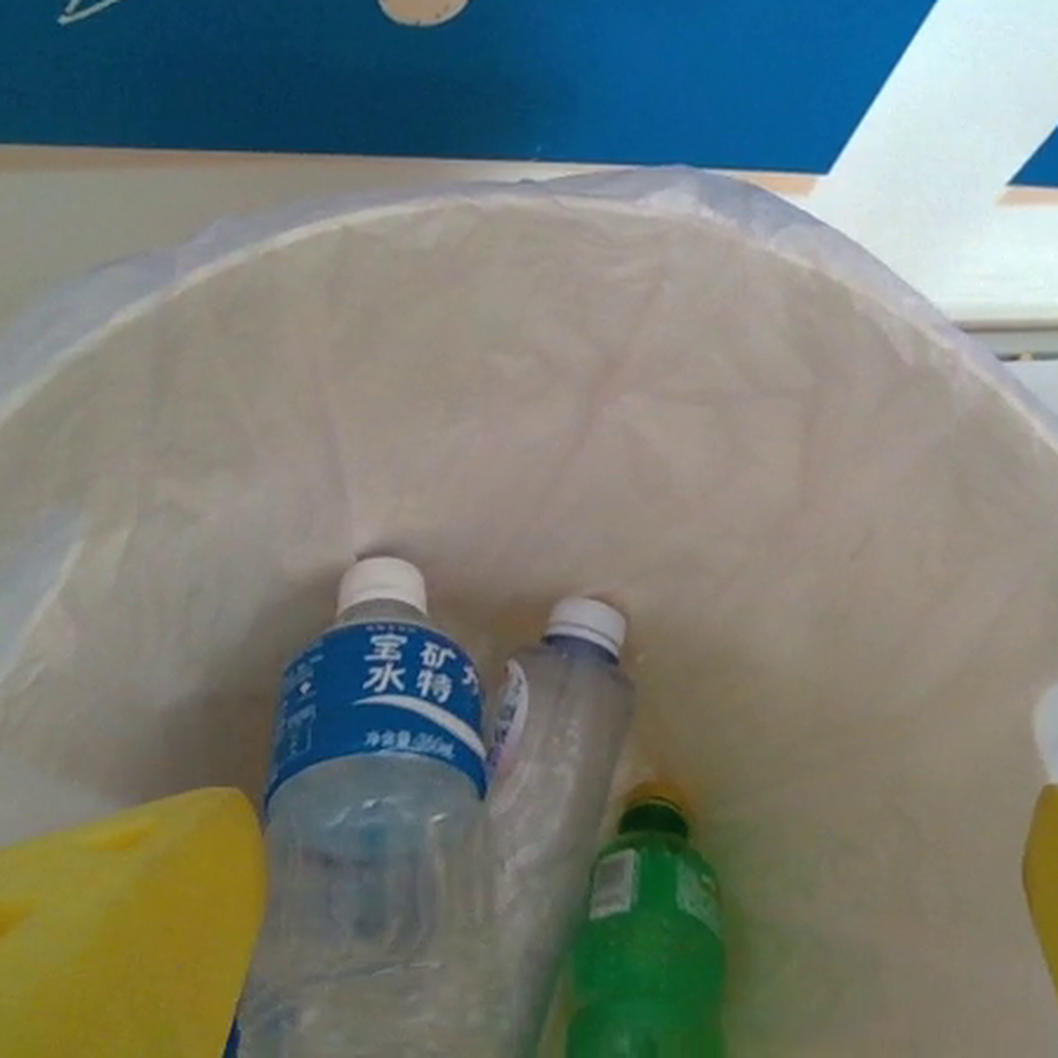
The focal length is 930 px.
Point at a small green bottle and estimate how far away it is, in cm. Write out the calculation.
Position in the image: (646, 917)
Opposite edges: (584, 922), (723, 928)
Size in the image = sqrt((723 - 584)^2 + (928 - 922)^2) = 139 px
Actual size ≈ 5.4 cm
Depth = focal length * actual size / size in the image = 930 * 5.4 / 139 = 36.1 cm
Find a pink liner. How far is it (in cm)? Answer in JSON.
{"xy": [698, 446], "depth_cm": 28.6}
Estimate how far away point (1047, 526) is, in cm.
22.6
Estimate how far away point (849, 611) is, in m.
0.29
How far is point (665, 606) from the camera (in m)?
0.36
